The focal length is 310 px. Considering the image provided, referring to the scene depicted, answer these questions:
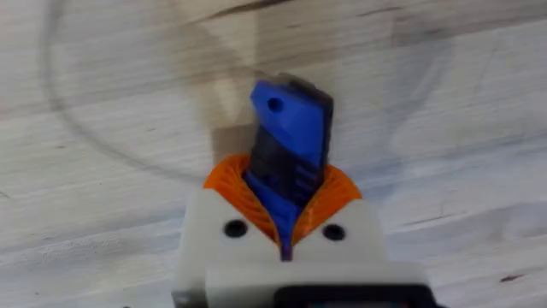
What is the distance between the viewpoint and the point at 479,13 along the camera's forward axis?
0.584 ft

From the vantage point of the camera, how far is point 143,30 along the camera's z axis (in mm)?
158

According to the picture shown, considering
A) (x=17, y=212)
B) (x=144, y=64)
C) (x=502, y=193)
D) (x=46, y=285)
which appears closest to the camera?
(x=144, y=64)

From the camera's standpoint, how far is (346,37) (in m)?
0.17

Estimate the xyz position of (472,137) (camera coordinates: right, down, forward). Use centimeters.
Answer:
(13.7, -0.9, 21.9)

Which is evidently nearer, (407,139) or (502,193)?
(407,139)

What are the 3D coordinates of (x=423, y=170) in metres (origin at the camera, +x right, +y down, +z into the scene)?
(0.106, 0.015, 0.227)

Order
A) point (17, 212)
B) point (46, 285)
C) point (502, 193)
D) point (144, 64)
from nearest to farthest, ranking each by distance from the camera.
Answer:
point (144, 64), point (17, 212), point (46, 285), point (502, 193)

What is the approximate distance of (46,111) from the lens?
17.0 cm

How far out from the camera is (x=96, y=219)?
0.676 ft

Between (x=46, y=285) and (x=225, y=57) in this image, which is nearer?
(x=225, y=57)

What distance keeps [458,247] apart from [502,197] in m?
0.06

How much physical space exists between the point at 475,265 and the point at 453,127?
6.25 inches

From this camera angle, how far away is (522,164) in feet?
0.78

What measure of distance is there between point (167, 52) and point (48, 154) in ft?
0.31

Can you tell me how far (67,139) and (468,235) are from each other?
309 mm

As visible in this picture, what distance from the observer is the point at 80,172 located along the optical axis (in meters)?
0.19

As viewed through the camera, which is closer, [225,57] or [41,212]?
[225,57]

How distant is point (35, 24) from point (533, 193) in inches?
14.02

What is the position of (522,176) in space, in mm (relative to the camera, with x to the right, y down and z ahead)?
(192, 21, 245)

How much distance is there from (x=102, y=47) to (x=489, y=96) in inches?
9.21

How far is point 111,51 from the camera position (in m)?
0.16

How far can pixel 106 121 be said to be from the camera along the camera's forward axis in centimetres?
17.7
